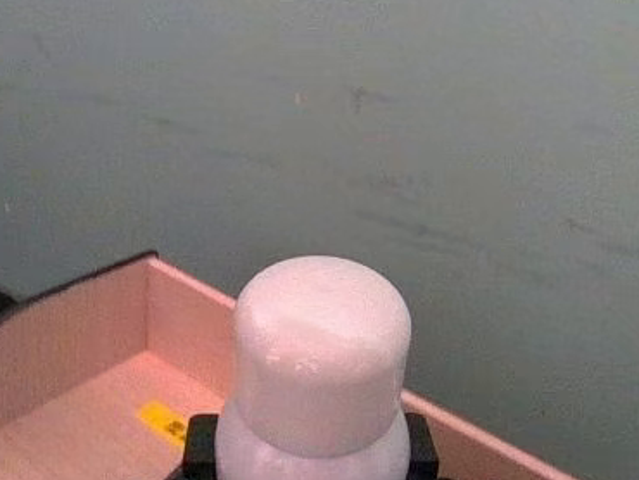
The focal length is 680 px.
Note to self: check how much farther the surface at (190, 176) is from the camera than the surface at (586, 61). 12.2 centimeters
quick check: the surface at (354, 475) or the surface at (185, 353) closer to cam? the surface at (354, 475)
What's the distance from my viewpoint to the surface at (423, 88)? 31.1 centimeters
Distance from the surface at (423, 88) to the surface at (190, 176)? 15.4 centimeters
